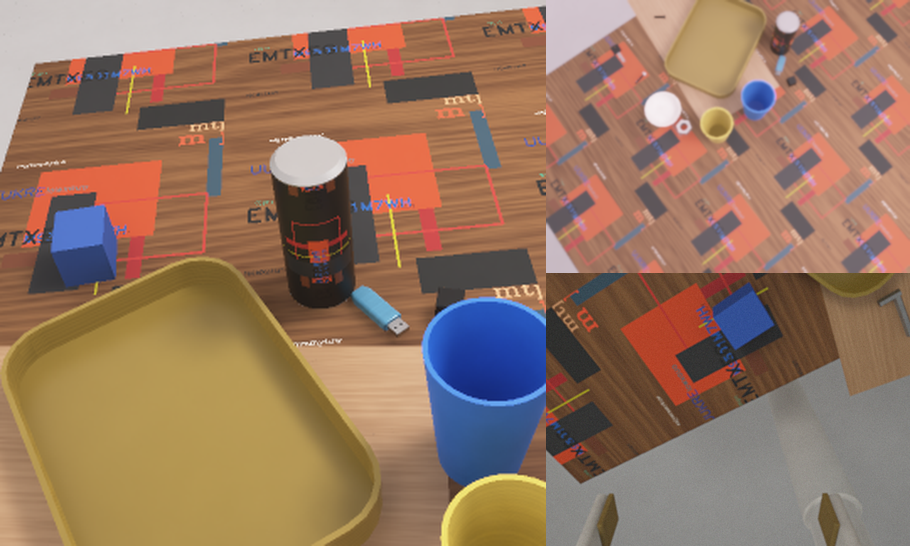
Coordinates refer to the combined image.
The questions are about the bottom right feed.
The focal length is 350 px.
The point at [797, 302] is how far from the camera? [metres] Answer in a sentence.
The point at [797, 302] sits 0.399 metres from the camera.
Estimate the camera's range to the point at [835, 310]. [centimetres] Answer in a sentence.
The camera is separated from the point at [835, 310] by 40.6 centimetres.
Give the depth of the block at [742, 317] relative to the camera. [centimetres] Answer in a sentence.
The distance between the lens and the block at [742, 317] is 36.2 centimetres.
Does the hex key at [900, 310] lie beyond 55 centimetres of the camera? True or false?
False
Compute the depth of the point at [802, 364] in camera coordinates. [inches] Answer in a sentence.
The distance from the camera to the point at [802, 364] is 17.3 inches.
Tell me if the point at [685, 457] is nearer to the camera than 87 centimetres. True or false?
False
